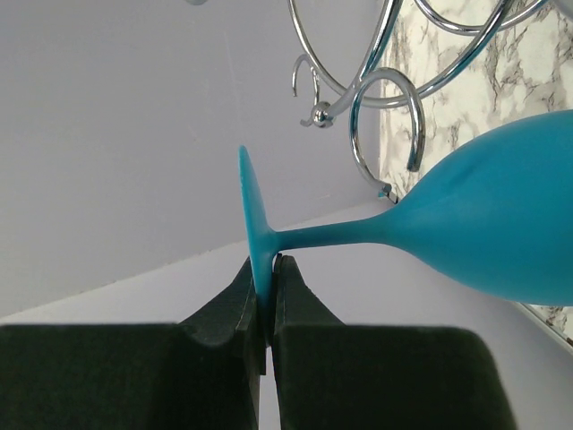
the spot at pixel (526,339) distance from lens: 430 mm.
the spot at pixel (221,136) distance from lens: 544 mm.
3D dist the spot at pixel (316,27) to the spot at pixel (440,268): 474 mm.
nearest to cam (the spot at pixel (316,27)|the spot at pixel (191,281)): The spot at pixel (316,27).
viewer distance to the spot at pixel (489,94): 383 mm.
camera depth of the spot at pixel (440,268): 136 mm.
range the spot at pixel (191,281) to the spot at pixel (489,94): 498 mm.
